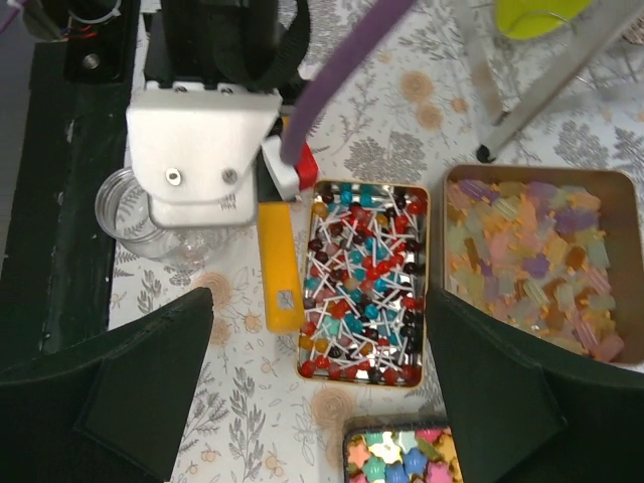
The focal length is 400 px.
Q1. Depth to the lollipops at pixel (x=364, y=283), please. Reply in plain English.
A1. The depth is 0.40 m.

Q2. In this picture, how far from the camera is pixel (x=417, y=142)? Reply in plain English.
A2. Approximately 0.44 m.

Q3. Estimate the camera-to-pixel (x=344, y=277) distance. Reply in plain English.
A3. I'd say 0.40 m.

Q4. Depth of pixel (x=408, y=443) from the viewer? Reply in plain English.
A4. 0.36 m.

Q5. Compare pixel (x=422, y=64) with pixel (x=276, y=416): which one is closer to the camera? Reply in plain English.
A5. Going with pixel (x=276, y=416).

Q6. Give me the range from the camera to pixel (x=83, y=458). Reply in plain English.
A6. Estimated at 0.07 m.

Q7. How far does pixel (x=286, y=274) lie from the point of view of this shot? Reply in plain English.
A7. Roughly 0.25 m.

